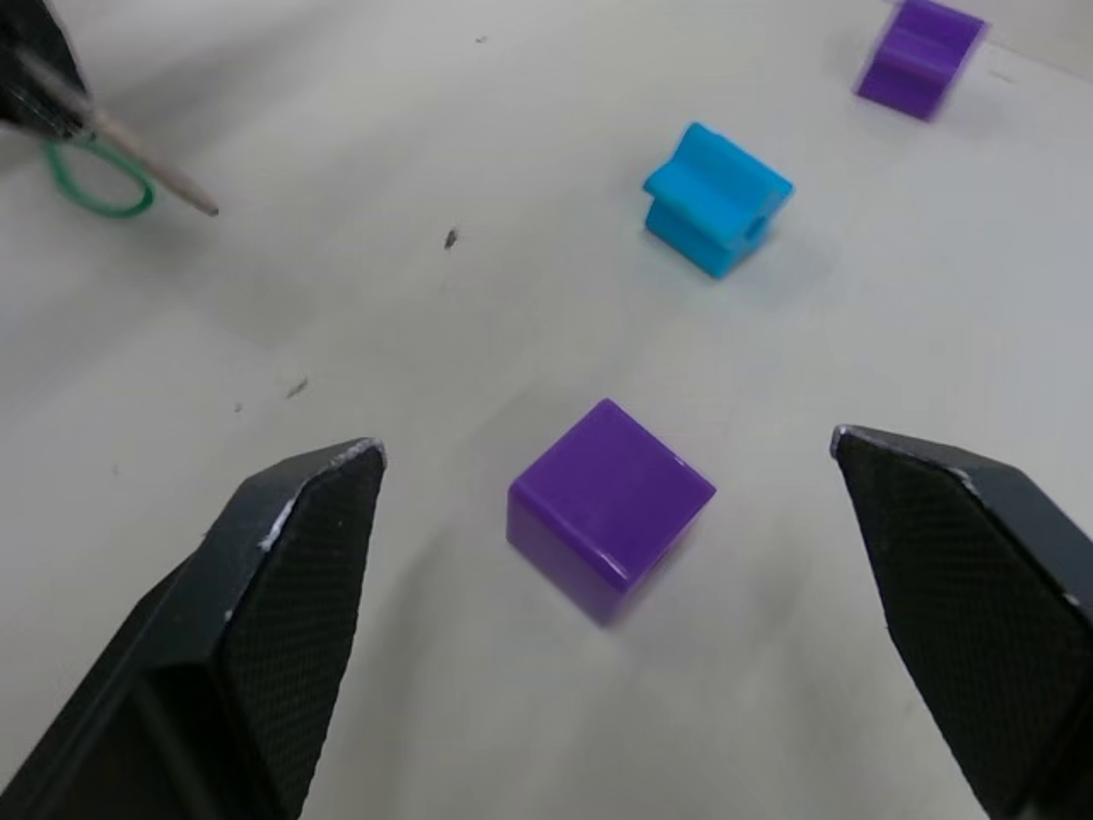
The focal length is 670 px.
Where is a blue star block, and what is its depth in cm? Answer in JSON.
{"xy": [716, 195], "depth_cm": 17.1}
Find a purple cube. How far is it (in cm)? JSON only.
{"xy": [608, 504], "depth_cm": 11.4}
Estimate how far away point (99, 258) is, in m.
0.167
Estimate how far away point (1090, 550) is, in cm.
6.3
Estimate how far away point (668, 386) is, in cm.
16.0
